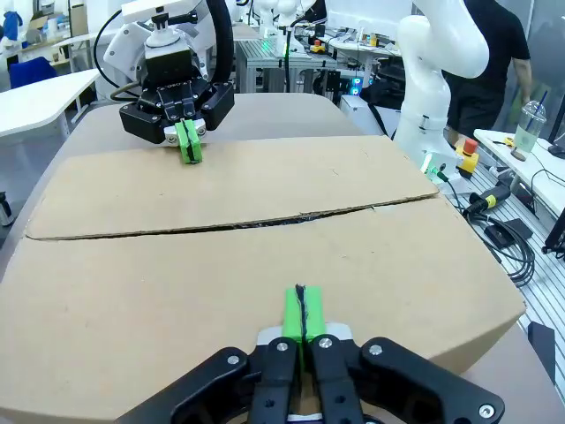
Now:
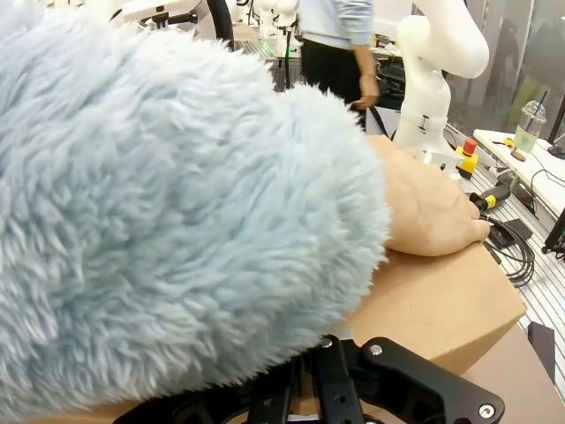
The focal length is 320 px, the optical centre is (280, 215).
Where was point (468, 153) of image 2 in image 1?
[468, 153]
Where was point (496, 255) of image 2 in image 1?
[496, 255]
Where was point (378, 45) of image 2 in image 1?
[378, 45]
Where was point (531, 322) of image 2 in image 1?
[532, 322]
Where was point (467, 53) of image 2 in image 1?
[467, 53]
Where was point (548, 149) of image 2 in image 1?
[548, 149]
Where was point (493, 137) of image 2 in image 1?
[493, 137]
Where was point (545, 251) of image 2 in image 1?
[545, 251]
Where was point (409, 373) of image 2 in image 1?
on the gripper
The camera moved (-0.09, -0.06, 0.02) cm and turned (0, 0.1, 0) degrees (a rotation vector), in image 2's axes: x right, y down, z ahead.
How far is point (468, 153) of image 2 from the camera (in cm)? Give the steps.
In image 1: (468, 153)
Lens distortion: too large to triangulate
Depth by eye: about 77.9 cm
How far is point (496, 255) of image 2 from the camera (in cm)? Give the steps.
In image 1: (496, 255)
Lens distortion: too large to triangulate
Depth by eye: about 54.1 cm
